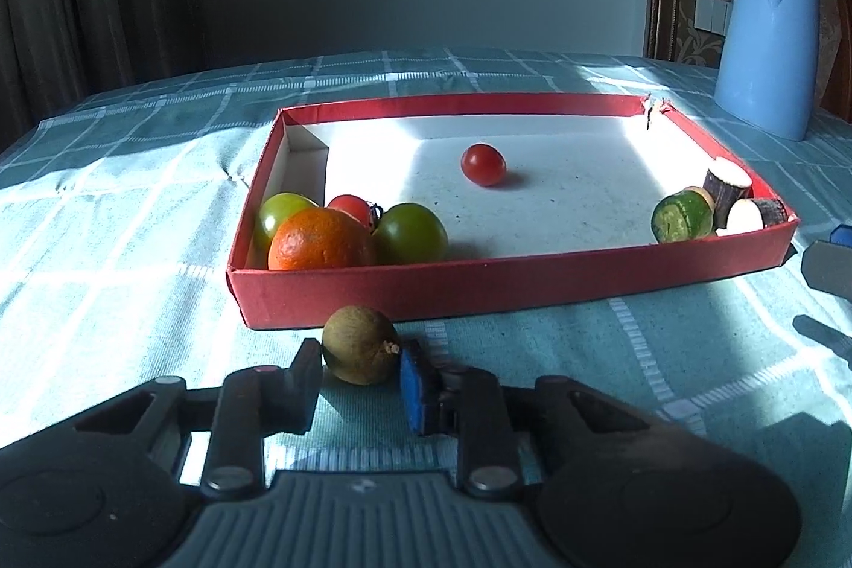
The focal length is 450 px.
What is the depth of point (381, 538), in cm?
4.9
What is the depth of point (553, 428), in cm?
7.4
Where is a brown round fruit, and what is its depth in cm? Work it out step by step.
Location: (359, 352)
Edges: (360, 306), (360, 386)
Apparent size = 386 − 306 = 80 px
True size ≈ 2.7 cm
Distance from the camera = focal length × true size / apparent size = 450 × 2.7 / 80 = 15.2 cm
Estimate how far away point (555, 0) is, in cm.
92.5
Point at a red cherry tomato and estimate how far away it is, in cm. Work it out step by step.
Location: (483, 163)
Edges: (467, 149), (501, 183)
Apparent size = √((501 − 467)² + (183 − 149)²) = 48 px
True size ≈ 2.9 cm
Distance from the camera = focal length × true size / apparent size = 450 × 2.9 / 48 = 27.2 cm
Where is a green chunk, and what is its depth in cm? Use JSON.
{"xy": [679, 218], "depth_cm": 19.8}
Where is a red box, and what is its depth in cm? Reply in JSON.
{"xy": [495, 279], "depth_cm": 17.3}
